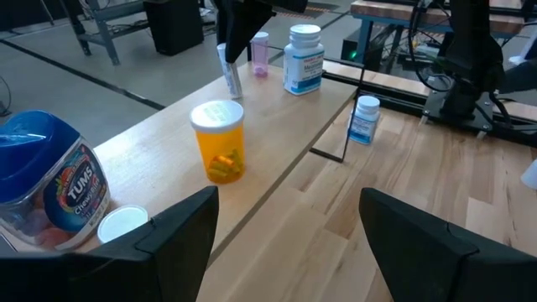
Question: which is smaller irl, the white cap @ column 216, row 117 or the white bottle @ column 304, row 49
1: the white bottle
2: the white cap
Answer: 2

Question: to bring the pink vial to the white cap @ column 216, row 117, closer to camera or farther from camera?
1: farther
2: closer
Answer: 2

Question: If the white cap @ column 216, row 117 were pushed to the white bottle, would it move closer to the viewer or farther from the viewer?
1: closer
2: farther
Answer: 2

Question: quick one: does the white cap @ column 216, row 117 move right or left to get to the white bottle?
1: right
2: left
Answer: 1

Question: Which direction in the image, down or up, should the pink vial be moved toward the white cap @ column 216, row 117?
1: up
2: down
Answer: 2

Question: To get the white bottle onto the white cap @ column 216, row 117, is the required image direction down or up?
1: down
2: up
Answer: 1

